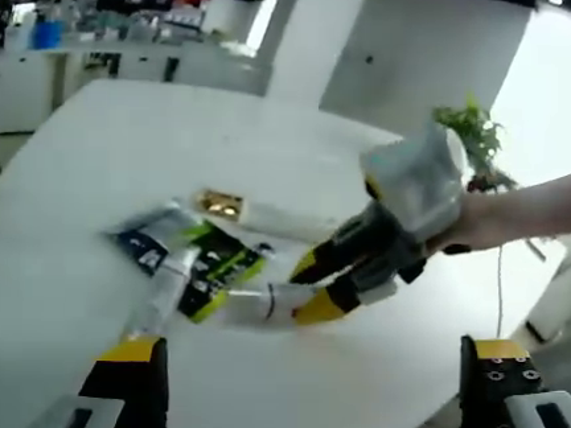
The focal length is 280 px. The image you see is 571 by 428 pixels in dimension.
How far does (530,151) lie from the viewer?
1611 mm

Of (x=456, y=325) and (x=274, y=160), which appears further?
(x=274, y=160)

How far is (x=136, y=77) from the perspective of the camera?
180.3 centimetres

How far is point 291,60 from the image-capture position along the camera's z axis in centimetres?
252.4

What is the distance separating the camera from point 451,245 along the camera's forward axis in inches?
8.57

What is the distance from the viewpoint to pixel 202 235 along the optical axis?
32.0 centimetres

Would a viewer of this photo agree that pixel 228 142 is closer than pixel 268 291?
No

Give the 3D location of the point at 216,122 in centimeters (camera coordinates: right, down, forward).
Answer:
(-18.1, -23.7, 68.4)

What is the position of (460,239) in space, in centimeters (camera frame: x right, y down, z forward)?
(14.7, 2.1, 20.2)

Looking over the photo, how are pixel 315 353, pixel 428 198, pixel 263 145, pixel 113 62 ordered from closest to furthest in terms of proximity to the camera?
pixel 428 198 < pixel 315 353 < pixel 263 145 < pixel 113 62

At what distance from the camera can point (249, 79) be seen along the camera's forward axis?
1.185 m

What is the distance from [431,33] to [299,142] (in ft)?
8.783

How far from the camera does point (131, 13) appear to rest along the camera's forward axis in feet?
10.745

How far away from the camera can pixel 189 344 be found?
0.680ft

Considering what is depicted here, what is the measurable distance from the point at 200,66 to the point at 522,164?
2.446 m

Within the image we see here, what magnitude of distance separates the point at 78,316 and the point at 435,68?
3093 mm

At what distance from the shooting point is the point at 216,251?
1.006 ft

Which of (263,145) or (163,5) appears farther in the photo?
(163,5)

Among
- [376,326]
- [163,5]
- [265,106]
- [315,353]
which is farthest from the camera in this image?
[163,5]

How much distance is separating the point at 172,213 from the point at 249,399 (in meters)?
0.239

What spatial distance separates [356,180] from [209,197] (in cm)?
37.0

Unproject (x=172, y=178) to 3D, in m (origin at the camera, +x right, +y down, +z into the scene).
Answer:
(-0.174, -0.054, 0.405)

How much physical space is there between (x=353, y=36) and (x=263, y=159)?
10.739 feet
